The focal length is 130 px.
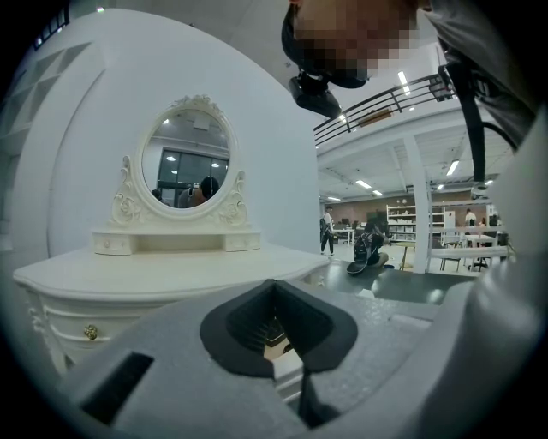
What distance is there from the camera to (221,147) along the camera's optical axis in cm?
64.4

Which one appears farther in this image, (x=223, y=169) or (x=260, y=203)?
(x=260, y=203)

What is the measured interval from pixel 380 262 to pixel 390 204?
461.4 centimetres

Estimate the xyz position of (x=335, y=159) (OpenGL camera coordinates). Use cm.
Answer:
(151.1, 141.7, -283.1)

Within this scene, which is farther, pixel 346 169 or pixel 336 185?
pixel 336 185

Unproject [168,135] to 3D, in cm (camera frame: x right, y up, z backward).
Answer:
(-53.4, 41.7, -48.2)

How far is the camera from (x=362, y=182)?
4181mm

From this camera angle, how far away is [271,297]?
0.097 metres

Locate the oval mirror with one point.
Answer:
(185, 168)

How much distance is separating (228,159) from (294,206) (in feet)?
1.755

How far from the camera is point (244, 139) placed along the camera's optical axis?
700mm

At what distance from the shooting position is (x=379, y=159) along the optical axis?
106.62 inches

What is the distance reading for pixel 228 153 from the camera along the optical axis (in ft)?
2.182

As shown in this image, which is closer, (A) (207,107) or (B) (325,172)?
(A) (207,107)

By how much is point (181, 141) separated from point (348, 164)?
392.8 centimetres

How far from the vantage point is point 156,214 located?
1.443ft

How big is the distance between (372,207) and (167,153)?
692.7 cm

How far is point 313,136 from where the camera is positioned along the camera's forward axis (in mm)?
1132
